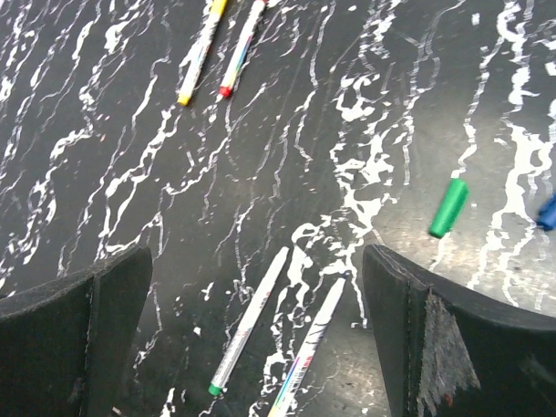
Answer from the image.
Operator: Tell me which of the spot at [97, 26] and the spot at [329, 248] sits nearer to the lens.
Robot: spot at [329, 248]
Operator: When you look at this picture and think about how far things are from the camera, which would you say is nearer, the spot at [496, 285] or the spot at [250, 409]?
Robot: spot at [496, 285]
Operator: Looking at this photo, is the spot at [281, 370] farther from the camera than the spot at [263, 132]? Answer yes or no.
Robot: no
